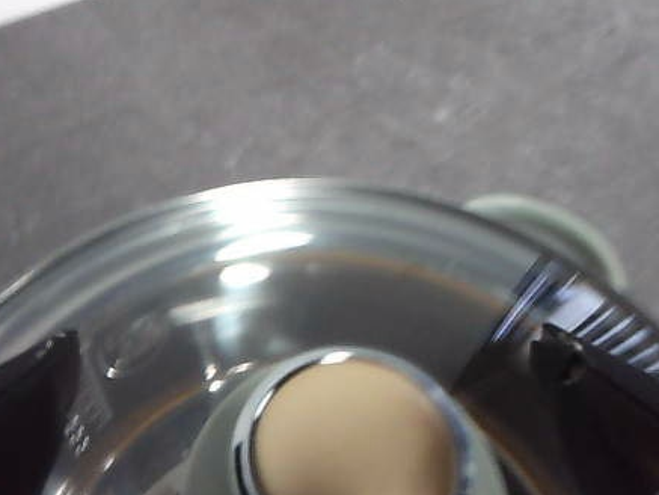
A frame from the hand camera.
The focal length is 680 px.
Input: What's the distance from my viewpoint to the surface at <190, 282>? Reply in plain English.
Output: Close to 22.5 centimeters.
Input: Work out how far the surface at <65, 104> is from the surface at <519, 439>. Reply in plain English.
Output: About 37.0 centimeters apart.
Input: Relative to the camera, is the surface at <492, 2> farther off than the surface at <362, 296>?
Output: yes
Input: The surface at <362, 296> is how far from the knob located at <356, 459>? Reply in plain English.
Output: 10.7 centimeters or so.
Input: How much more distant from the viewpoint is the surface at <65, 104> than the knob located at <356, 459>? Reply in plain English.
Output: 33.1 centimeters farther.
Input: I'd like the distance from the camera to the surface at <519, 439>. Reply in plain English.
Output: Close to 24.7 centimeters.
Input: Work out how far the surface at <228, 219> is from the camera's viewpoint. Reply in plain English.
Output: The depth is 23.2 centimeters.
